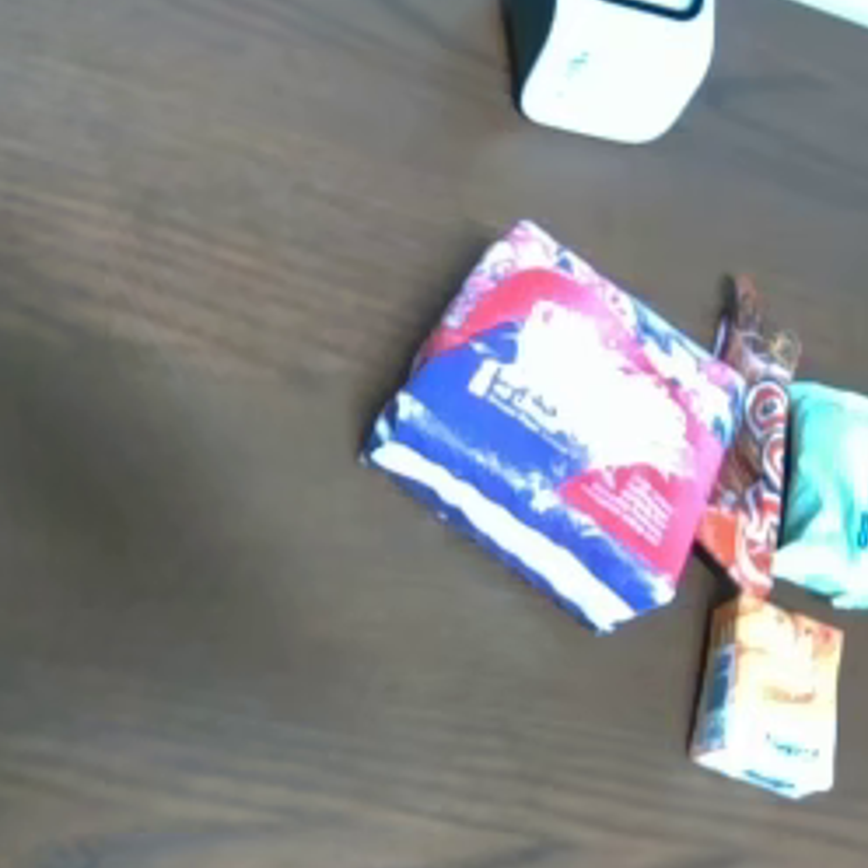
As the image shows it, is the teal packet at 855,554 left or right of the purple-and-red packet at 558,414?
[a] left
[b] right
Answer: b
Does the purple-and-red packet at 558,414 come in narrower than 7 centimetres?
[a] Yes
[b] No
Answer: b
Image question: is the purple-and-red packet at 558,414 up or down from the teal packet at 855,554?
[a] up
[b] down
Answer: a
